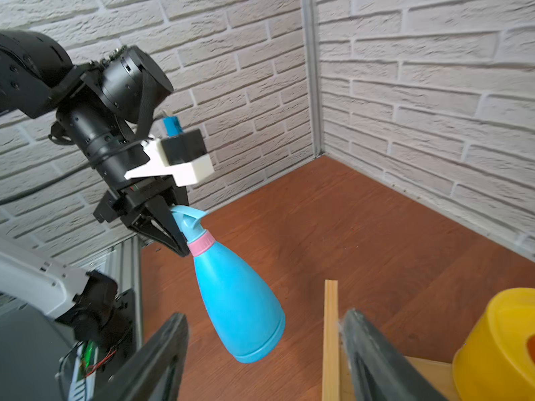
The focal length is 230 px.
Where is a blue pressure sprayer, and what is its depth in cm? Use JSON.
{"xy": [239, 299], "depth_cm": 25.8}
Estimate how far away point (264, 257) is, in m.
0.555
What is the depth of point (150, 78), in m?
0.229
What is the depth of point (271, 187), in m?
0.781
